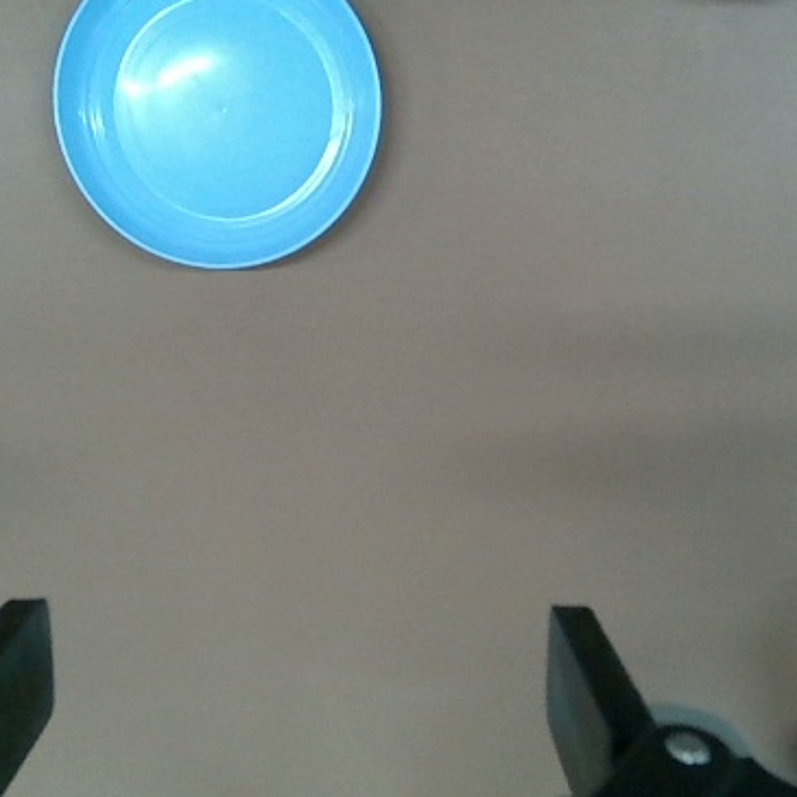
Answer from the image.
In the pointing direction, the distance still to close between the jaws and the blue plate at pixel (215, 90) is 385 millimeters.
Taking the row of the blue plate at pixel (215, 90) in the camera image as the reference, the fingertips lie below it.
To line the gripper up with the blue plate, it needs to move 78 millimeters left.
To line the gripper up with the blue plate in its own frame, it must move 158 millimeters up.
